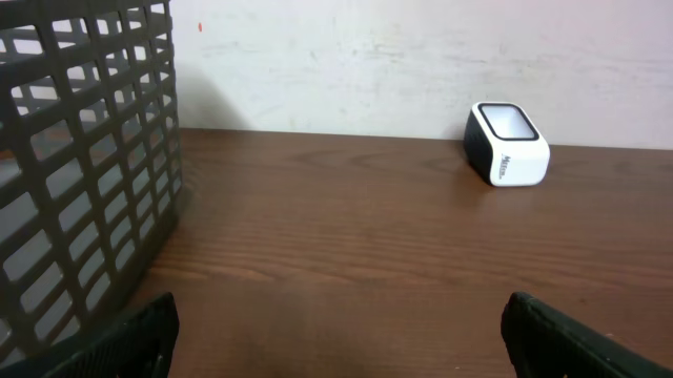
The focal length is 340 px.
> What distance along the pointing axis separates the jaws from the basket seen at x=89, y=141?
The fingertips would draw level with the basket after a forward move of 0.121 m.
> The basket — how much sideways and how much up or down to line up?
The alignment correction needed for the basket in the end effector's frame is 0.147 m to the left and 0.010 m up.
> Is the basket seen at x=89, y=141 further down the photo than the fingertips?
No.
